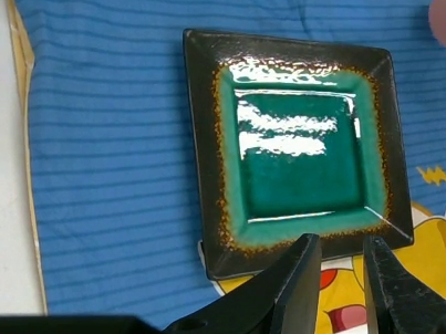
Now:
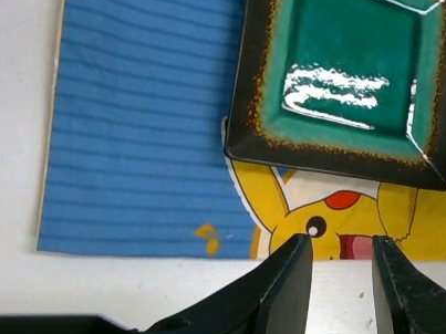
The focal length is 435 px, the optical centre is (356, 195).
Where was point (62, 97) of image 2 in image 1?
[50, 273]
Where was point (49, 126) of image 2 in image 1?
[43, 302]
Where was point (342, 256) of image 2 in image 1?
[334, 330]
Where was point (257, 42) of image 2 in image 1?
[212, 168]
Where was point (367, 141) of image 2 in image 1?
[332, 221]
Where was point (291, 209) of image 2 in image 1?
hidden
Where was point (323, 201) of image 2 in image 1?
hidden
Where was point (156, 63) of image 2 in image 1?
[126, 213]
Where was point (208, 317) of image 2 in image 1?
on the gripper
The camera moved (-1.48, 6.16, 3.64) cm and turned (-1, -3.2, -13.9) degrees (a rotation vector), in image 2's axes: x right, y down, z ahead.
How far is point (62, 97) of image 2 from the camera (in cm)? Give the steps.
In image 1: (50, 273)
Lens distortion: small
With the camera's turn undone = (50, 273) rotated by (1, 3.2, 13.9) degrees = (77, 193)
Parallax in y = 193 - 97 = 96 px
Pixels from centre = 193 - 195 = -2 px
Depth = (focal length * move down - pixels from centre * move ahead) / parallax = (435 * 6.16 - (-2) * 3.64) / 96 = (2679.6 - (-7.28)) / 96 = 2686.88 / 96 = 28.0 cm
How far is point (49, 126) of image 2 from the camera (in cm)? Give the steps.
In image 1: (43, 302)
Lens distortion: too large to triangulate
Depth ~ 28.1 cm
